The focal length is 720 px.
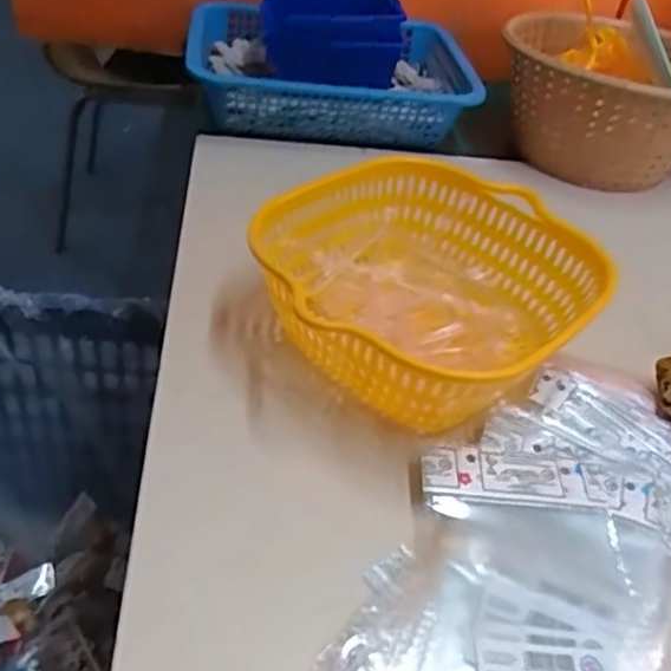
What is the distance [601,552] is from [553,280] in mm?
189

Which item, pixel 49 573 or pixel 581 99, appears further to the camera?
pixel 49 573

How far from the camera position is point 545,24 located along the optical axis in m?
0.761

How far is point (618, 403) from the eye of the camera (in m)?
0.467

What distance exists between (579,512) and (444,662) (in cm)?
11.3

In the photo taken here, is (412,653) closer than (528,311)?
Yes

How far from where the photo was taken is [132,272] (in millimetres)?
1535

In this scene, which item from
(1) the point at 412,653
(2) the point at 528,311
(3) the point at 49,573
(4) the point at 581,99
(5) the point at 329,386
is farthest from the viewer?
(3) the point at 49,573

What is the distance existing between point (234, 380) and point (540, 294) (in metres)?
0.218

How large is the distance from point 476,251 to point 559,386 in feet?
0.392

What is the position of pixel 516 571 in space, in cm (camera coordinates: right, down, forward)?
(8.9, 11.5, 36.1)

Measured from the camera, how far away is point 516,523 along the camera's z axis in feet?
1.249

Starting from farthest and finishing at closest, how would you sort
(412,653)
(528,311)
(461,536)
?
(528,311), (461,536), (412,653)

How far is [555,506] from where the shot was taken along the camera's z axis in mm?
390

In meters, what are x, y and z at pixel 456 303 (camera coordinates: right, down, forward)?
(0.085, -0.023, 0.510)

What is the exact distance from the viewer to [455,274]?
1.723 feet

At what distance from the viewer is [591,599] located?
0.355 metres

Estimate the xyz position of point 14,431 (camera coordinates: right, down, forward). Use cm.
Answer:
(-49.2, 14.7, 111.1)

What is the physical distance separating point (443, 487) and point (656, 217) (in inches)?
16.65

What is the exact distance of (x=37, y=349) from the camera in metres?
0.988

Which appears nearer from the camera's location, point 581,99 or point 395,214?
point 395,214

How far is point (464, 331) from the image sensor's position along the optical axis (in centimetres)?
47.4

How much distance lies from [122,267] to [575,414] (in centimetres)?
125.8
